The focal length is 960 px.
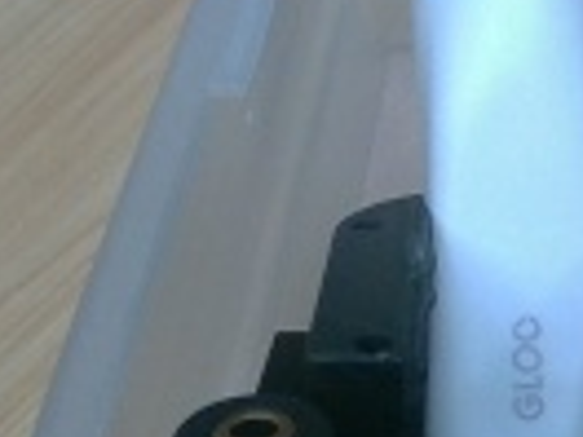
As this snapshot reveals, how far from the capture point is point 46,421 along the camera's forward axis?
0.088 m

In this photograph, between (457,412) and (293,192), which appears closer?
(457,412)

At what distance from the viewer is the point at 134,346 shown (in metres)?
0.091

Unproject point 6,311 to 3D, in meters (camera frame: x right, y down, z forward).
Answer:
(-0.063, 0.021, 0.227)

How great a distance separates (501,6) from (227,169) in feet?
0.126

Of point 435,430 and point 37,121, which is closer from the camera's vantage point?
point 435,430

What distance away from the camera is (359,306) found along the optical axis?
83 millimetres

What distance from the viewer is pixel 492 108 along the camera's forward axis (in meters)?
0.101

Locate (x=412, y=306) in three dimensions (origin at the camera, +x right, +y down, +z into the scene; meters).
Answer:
(0.011, 0.008, 0.084)

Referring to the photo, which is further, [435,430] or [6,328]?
[6,328]

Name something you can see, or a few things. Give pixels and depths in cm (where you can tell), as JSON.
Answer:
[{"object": "clear plastic tray", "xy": [249, 121]}, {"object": "white tube", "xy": [510, 187], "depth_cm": 9.7}]

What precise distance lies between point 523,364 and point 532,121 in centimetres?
2.6

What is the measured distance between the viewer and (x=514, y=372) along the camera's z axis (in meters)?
0.089

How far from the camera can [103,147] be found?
0.247 metres

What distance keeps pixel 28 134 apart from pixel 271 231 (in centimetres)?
10.5

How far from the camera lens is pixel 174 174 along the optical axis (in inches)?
3.95

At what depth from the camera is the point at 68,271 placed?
0.227 metres
